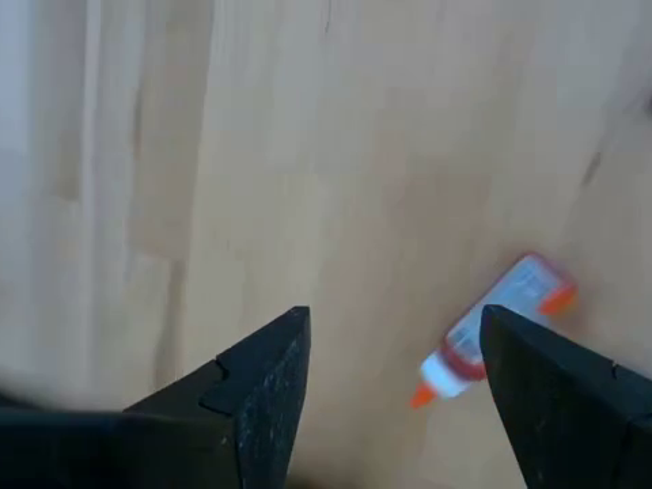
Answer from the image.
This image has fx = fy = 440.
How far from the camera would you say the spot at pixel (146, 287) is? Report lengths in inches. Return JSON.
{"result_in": 12.7}

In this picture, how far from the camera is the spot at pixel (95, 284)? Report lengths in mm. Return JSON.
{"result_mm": 333}

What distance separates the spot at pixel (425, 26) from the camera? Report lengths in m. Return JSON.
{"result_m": 0.239}

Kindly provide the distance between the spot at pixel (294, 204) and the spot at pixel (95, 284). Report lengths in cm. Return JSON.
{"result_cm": 17.0}

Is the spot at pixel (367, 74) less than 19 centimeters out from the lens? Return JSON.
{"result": false}

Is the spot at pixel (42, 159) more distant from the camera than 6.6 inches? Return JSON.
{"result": true}

